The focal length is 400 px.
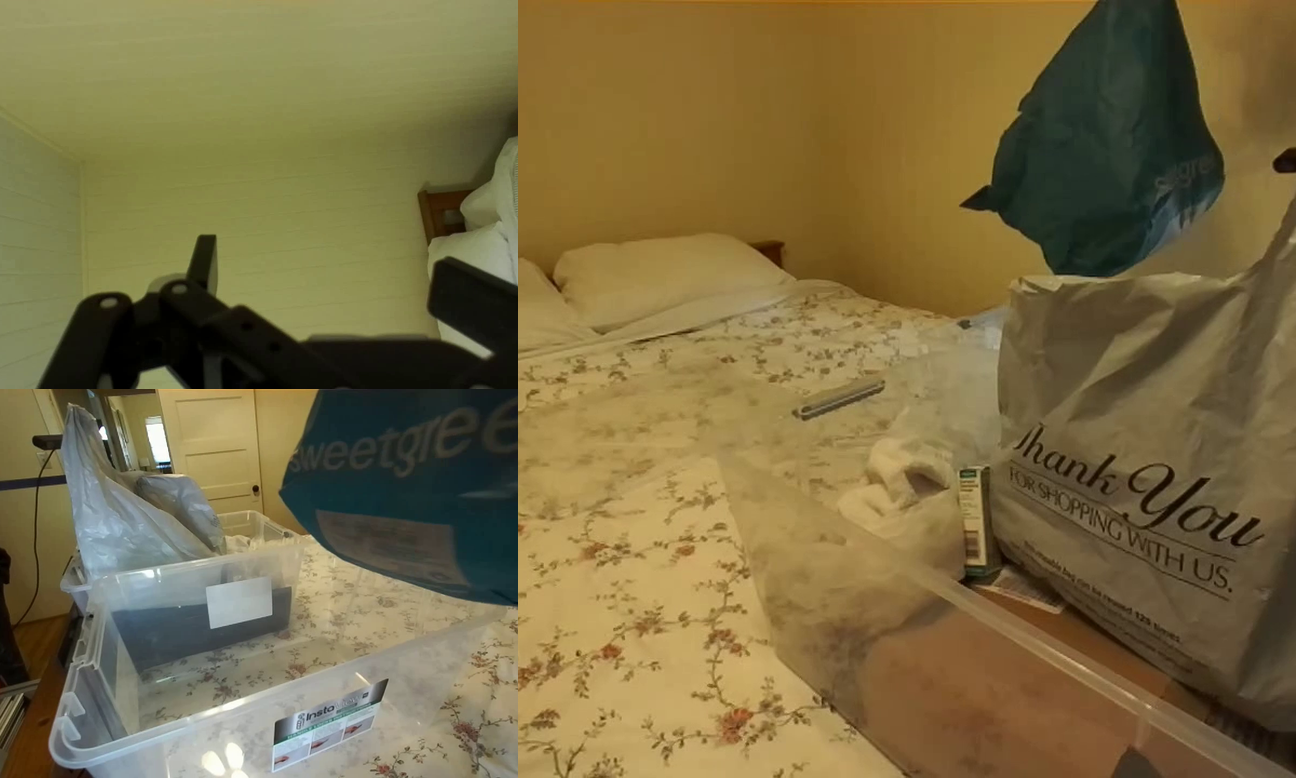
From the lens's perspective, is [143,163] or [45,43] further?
[143,163]

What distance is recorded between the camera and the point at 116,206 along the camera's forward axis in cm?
172.1

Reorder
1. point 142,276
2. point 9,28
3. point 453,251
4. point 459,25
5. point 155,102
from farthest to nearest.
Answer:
point 142,276 → point 155,102 → point 459,25 → point 9,28 → point 453,251

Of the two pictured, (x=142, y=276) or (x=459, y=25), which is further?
(x=142, y=276)

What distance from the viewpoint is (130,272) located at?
1.676 meters

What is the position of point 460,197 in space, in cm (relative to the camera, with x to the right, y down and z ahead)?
(86.4, 1.1, 171.8)

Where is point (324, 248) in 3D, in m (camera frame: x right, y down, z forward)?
(0.285, 0.233, 1.719)

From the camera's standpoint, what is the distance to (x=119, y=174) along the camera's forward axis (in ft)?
5.721

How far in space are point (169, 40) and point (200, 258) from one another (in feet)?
3.041

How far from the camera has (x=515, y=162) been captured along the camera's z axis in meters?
1.329

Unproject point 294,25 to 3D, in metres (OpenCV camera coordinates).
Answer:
(0.084, -0.405, 0.952)

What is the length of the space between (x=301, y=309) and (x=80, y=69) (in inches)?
48.03

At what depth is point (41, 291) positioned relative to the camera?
1323 millimetres

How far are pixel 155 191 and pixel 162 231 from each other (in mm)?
178

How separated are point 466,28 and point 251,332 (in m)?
1.193

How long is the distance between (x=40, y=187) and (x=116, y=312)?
58.51 inches

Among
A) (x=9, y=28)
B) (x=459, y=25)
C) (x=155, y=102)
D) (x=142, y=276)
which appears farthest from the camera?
(x=142, y=276)

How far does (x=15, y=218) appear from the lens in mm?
1220

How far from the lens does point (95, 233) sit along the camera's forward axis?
169.7 cm

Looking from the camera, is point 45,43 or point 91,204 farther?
point 91,204

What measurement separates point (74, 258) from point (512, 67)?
1714 mm

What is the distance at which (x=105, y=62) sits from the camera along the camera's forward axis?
100.6 centimetres

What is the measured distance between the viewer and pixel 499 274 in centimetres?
131.6
